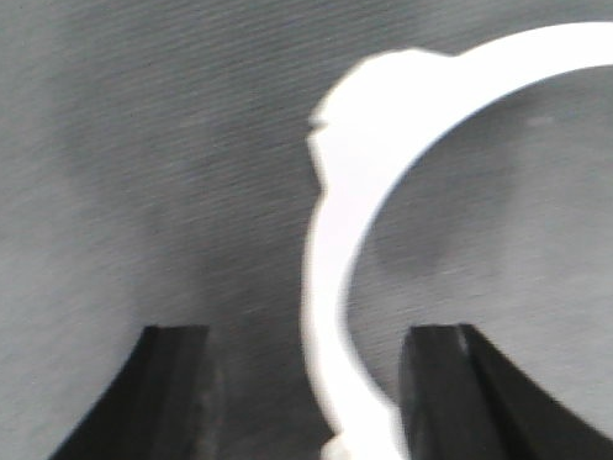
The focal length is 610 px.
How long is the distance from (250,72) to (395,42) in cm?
3.1

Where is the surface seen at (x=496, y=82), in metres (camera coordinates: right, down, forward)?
(0.039, -0.030, 0.124)

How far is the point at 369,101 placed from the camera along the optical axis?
0.422ft

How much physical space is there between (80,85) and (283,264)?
0.061m

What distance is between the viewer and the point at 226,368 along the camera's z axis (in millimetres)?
157

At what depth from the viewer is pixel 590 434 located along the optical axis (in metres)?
0.077

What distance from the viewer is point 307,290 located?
0.145 m

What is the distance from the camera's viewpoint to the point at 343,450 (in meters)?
0.145

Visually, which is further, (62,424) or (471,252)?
(62,424)

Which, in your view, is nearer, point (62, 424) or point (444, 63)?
point (444, 63)

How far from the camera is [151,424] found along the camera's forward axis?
8.3 cm

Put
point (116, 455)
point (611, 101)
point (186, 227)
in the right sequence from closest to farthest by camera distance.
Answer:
1. point (116, 455)
2. point (611, 101)
3. point (186, 227)

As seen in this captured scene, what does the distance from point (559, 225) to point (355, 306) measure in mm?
49

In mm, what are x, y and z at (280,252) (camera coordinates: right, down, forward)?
(-6, 5, 145)

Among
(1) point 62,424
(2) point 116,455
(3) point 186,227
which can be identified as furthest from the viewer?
(1) point 62,424

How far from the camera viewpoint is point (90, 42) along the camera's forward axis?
0.130 meters

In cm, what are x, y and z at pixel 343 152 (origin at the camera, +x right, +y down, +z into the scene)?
(0.8, -1.7, 13.0)

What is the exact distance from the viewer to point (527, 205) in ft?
0.432

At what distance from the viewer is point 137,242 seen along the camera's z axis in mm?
146

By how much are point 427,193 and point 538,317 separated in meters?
0.039

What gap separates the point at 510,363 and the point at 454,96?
0.057 meters

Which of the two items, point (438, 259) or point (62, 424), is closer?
point (438, 259)

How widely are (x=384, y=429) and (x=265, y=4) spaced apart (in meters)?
0.098
